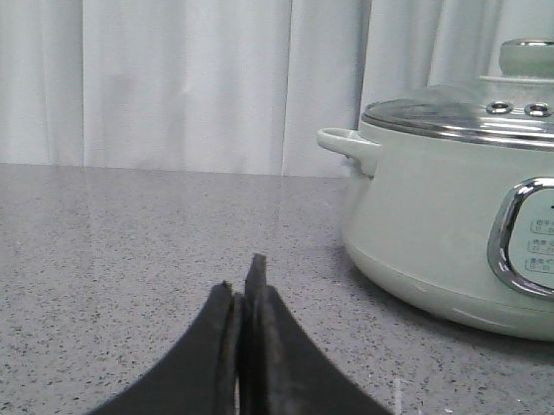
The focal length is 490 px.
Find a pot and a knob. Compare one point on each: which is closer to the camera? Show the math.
Pot: pixel (457, 221), depth ≈ 30.6 cm
Knob: pixel (533, 56), depth ≈ 35.3 cm
Depths: 30.6 < 35.3
Closer: pot
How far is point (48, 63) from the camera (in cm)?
72.4
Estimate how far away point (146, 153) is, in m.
0.78
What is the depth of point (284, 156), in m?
0.78
